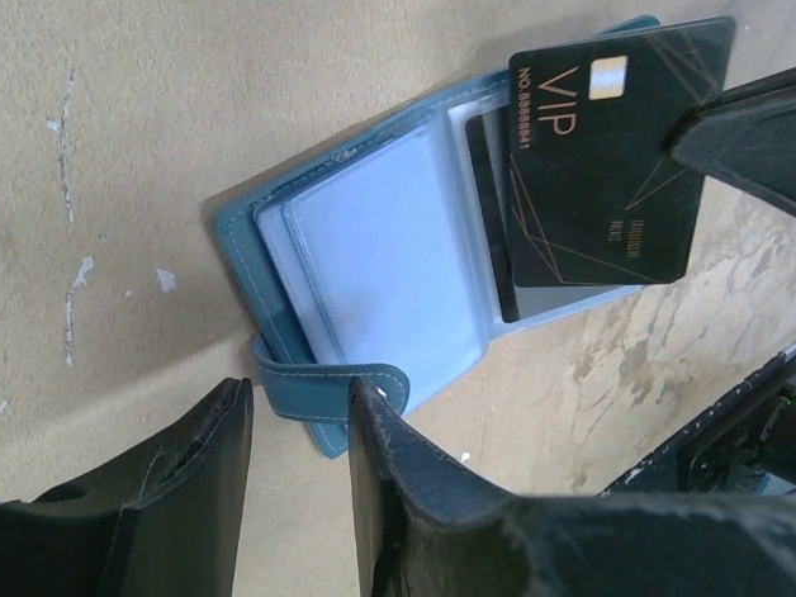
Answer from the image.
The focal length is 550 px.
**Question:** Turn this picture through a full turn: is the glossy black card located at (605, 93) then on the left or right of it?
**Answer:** Right

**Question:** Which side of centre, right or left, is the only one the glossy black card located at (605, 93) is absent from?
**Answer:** Left

